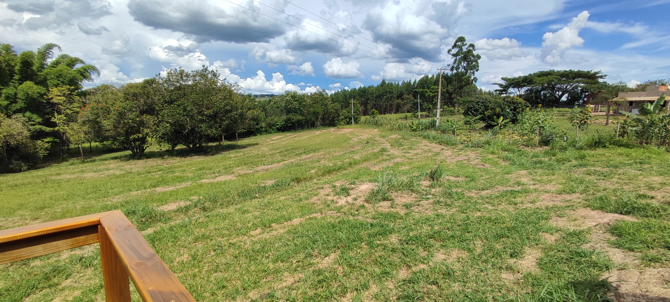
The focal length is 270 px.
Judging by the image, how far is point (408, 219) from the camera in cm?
448

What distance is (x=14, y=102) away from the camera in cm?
1833

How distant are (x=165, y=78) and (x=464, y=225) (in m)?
20.3

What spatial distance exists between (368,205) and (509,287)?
286 cm

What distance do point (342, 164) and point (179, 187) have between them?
5545 mm

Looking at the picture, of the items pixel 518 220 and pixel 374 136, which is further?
pixel 374 136

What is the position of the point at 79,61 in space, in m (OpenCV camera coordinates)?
(-22.02, -7.70, 23.12)

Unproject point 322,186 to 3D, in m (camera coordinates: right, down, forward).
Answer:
(-0.33, 0.94, 7.18)

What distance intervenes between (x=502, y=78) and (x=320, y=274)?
173 ft

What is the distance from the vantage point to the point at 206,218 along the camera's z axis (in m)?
5.31

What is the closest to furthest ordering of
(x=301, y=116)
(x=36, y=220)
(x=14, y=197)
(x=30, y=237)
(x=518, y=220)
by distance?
(x=30, y=237)
(x=518, y=220)
(x=36, y=220)
(x=14, y=197)
(x=301, y=116)

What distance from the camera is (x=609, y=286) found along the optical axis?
2.52 meters

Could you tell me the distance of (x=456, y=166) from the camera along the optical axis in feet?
27.1

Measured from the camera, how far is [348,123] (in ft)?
127

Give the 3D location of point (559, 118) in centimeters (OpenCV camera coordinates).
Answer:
(2141, -313, 2561)

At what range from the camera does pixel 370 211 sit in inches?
197

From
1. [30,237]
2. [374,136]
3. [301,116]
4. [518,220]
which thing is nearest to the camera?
[30,237]

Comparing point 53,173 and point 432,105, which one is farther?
point 432,105

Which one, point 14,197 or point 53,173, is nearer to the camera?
point 14,197

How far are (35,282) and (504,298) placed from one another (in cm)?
542

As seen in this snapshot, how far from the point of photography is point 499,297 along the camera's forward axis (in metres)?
2.57

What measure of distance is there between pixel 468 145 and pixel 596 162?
18.4ft

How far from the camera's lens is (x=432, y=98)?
4725 cm
